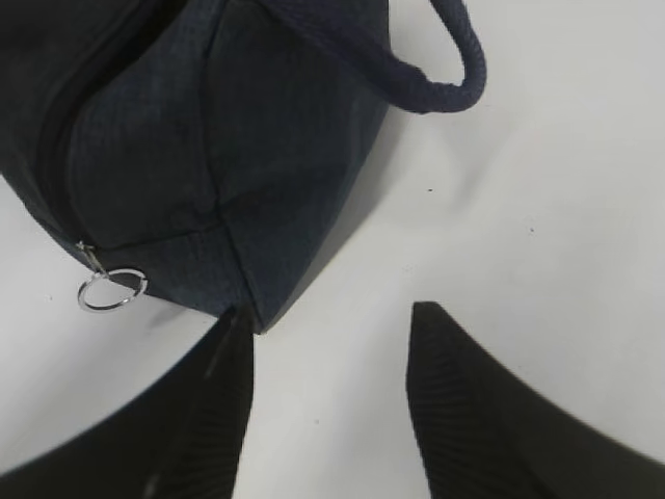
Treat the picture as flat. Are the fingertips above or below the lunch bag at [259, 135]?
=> The fingertips appear below the lunch bag at [259, 135] in the picture.
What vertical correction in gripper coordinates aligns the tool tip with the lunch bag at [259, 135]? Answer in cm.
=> Move the gripper 2.6 centimeters up.
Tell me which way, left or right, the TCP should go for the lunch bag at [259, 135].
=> My answer: left.
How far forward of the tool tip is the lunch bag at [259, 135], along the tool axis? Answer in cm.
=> Still 9.3 centimeters.
